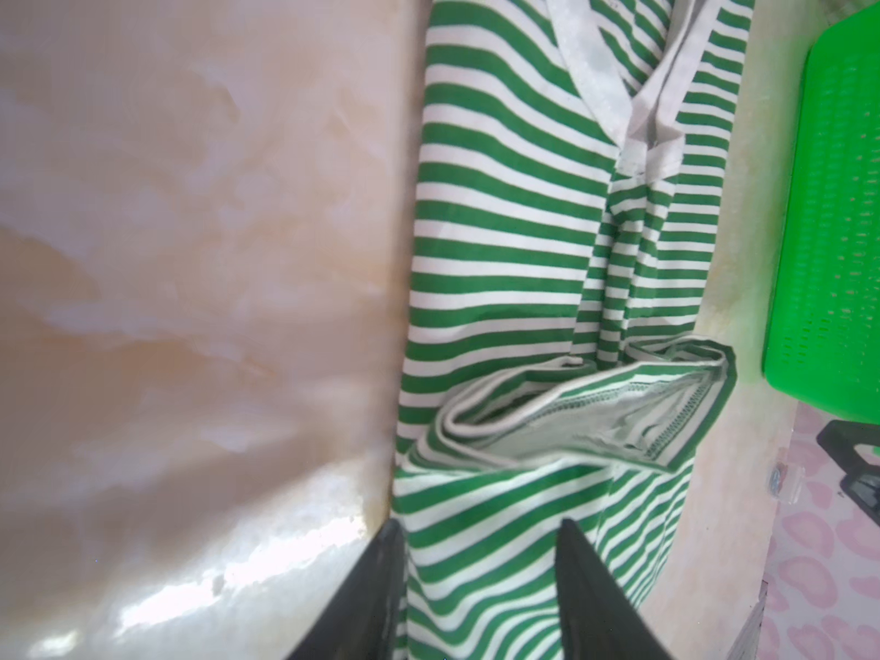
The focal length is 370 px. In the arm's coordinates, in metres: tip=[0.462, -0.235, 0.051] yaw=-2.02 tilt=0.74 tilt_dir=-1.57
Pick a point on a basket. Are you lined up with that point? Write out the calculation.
Basket: at (865, 199)
Where the gripper would land if it went straight down: (426, 497)
Offset right in the picture ≈ 0.371 m
Offset up in the picture ≈ 0.110 m
Picture right, in the arm's axes = (cos(yaw), sin(yaw)) = (cos(-2.02), sin(-2.02)) = (-0.434, -0.901)
Picture up, in the arm's axes = (-sin(yaw), cos(yaw)) = (0.901, -0.434)
Move = offset right × picture right + offset up × picture up = 0.371 × (-0.434, -0.901) + 0.110 × (0.901, -0.434) = (-0.062, -0.382) m
Goal = tip + move = (0.462, -0.235) + (-0.062, -0.382) = (0.400, -0.617) m
Distance to move = √((-0.062)² + (-0.382)²) = 0.387 m
Lined up (within 0.02 m)? 0.387 ≥ 0.02, so no
